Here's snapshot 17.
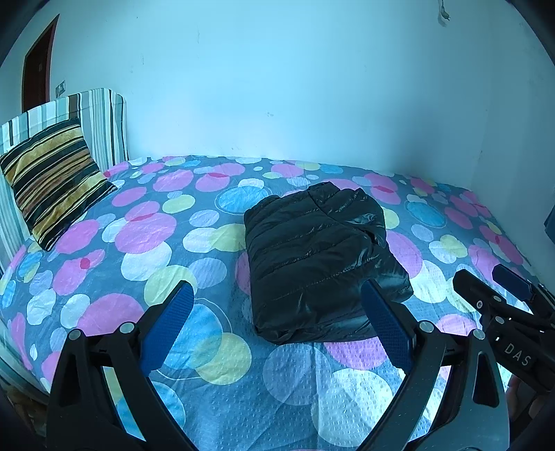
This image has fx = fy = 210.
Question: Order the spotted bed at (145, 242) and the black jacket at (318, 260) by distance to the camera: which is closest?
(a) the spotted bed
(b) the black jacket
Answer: b

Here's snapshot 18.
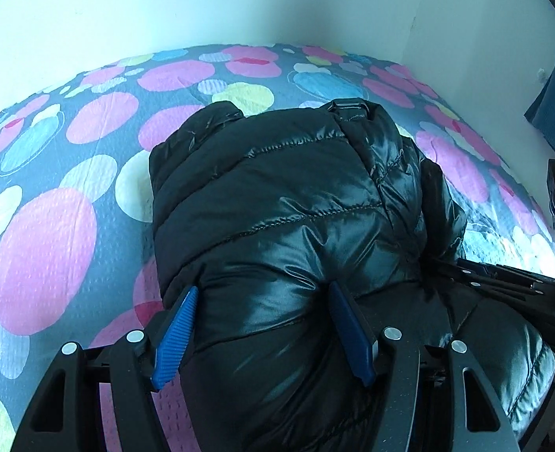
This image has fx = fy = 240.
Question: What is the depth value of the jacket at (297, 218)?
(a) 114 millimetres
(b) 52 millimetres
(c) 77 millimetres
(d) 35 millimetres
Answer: a

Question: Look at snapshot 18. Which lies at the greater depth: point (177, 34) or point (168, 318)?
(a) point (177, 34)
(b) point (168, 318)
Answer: a

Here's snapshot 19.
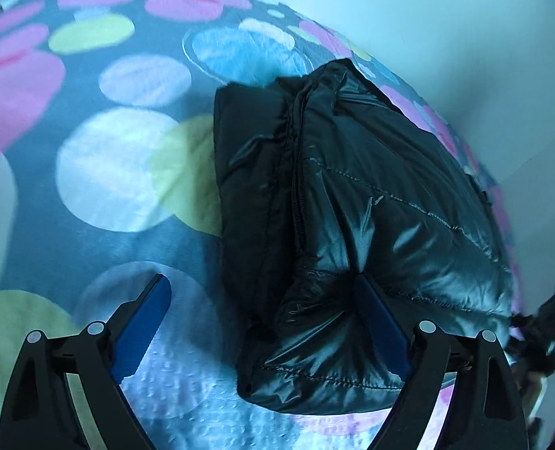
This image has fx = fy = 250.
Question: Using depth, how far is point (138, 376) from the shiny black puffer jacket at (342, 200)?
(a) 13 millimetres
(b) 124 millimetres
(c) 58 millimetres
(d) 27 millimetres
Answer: b

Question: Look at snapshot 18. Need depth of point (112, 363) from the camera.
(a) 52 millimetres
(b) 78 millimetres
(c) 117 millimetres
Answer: a

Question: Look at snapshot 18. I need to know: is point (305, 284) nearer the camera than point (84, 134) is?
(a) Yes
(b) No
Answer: a

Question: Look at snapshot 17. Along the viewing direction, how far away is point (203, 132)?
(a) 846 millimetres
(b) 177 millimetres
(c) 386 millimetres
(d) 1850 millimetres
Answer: a

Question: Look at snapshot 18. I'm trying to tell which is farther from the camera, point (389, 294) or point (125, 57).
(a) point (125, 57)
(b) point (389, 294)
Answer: a

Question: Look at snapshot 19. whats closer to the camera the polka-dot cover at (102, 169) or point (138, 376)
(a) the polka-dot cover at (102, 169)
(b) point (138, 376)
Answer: b

